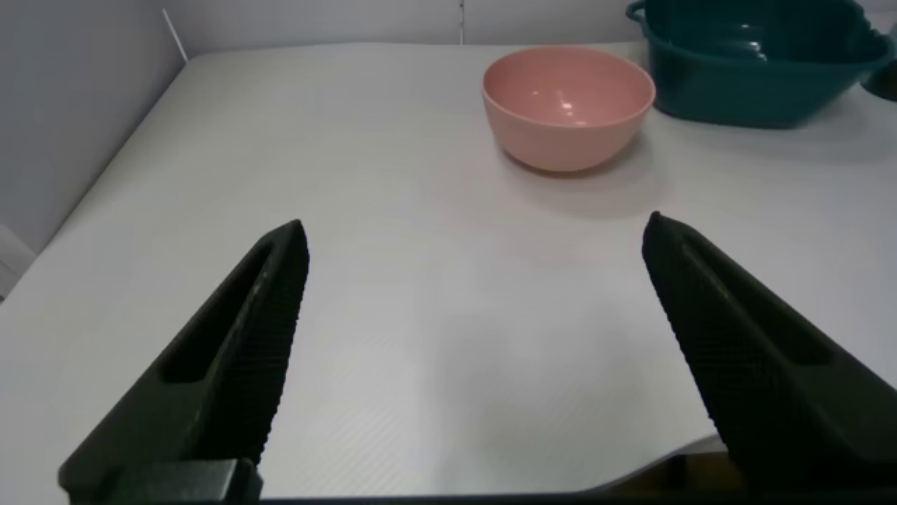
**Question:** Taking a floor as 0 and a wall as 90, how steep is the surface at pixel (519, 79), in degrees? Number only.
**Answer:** 69

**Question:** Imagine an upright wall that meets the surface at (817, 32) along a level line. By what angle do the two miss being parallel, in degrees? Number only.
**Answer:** 14

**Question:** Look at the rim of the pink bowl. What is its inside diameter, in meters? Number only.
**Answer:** 0.142

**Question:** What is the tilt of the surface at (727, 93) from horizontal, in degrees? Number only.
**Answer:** 69

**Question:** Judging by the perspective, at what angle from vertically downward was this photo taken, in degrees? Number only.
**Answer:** 43

